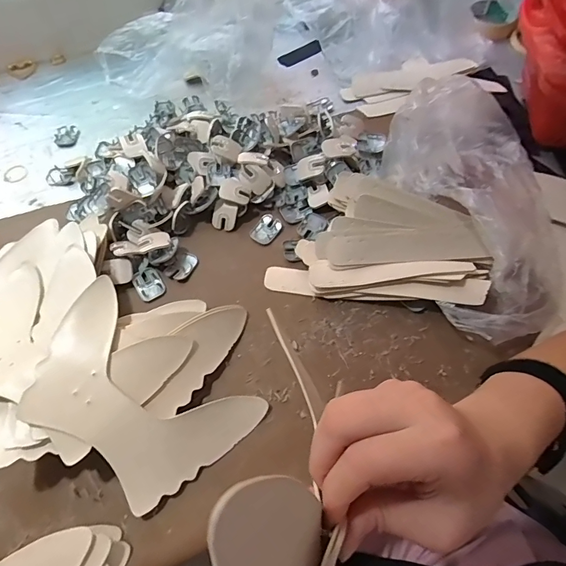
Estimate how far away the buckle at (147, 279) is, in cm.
48.2
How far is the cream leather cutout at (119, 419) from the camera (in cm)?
38.2
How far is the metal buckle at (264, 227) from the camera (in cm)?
51.1
